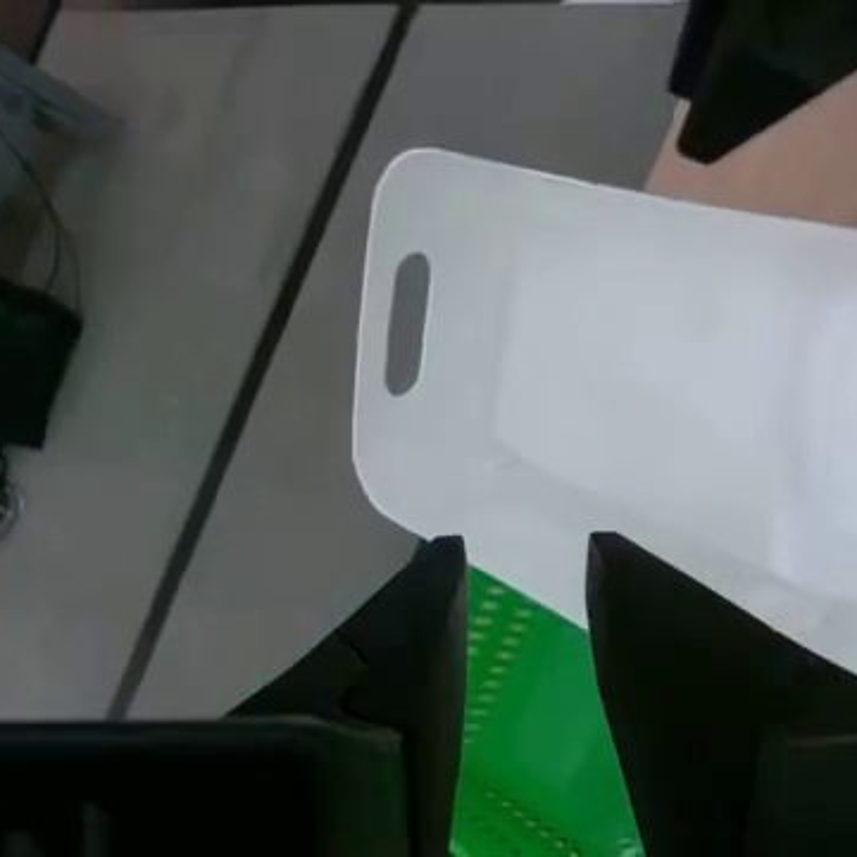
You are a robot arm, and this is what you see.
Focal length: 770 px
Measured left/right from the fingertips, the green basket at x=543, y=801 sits 3.3 centimeters to the right.
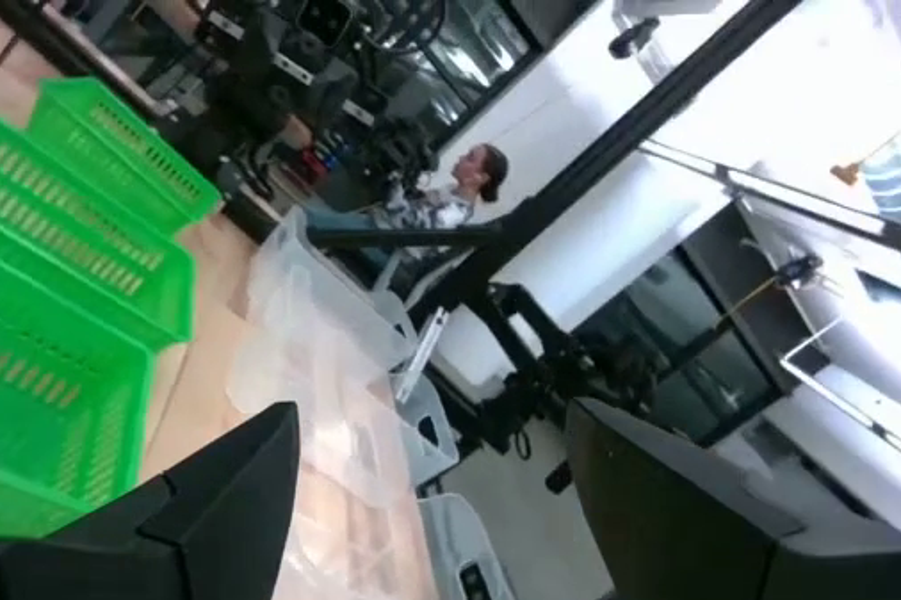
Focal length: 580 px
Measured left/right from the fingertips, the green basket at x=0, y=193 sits 25.4 centimeters to the left.
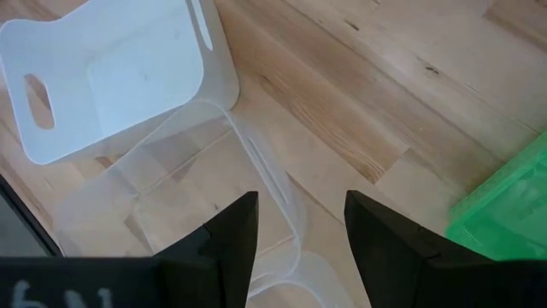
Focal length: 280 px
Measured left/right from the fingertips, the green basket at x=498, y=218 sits 16.1 centimeters to the right.
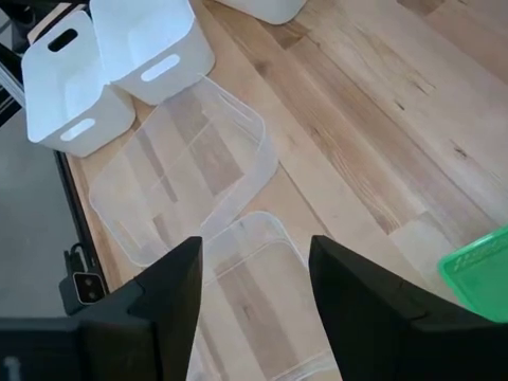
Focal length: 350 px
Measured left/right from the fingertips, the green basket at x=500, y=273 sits 22.0 centimeters to the right.
